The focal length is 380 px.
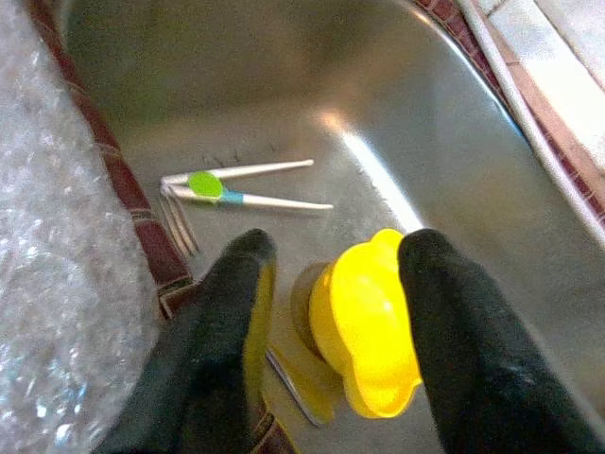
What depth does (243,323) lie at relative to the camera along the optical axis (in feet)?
0.212

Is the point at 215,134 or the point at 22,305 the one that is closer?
the point at 22,305

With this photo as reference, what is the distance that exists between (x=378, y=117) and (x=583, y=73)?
0.609 ft

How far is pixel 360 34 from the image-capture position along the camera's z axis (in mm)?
318

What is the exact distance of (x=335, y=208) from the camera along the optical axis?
364mm

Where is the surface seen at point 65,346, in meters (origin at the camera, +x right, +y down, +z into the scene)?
(-0.047, 0.025, 0.075)

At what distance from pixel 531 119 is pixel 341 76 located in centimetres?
16.6

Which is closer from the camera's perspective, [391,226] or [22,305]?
[22,305]

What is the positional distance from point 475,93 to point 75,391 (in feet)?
1.135

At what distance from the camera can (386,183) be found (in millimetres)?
394

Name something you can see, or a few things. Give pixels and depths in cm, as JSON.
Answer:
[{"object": "fork", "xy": [180, 221], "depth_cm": 28.5}, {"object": "green tag", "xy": [205, 185], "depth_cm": 30.2}, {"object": "small yellow cup", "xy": [363, 326], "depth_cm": 27.2}]

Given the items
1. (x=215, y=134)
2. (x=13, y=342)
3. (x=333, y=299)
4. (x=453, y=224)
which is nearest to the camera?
(x=13, y=342)

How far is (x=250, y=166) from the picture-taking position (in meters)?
0.333

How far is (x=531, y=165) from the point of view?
0.311 metres

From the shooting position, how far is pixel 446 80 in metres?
0.330

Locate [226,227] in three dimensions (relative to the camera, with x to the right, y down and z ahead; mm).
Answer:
(-59, 3, 300)

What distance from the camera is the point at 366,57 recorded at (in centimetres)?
33.8

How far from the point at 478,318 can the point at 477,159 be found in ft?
1.015
